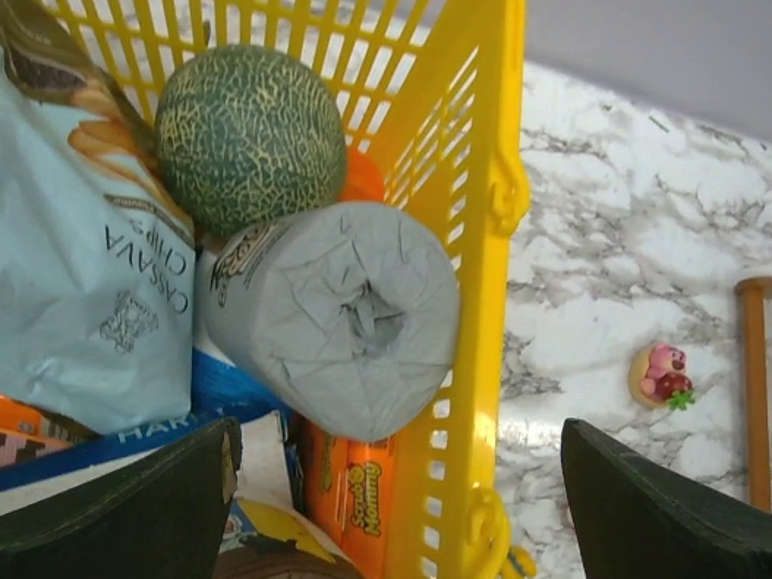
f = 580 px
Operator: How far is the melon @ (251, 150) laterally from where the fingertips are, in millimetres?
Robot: 88 millimetres left
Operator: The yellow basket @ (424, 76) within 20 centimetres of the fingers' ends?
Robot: no
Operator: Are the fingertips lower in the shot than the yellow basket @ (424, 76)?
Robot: yes
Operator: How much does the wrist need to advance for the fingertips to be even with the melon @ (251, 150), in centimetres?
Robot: 20.8 centimetres
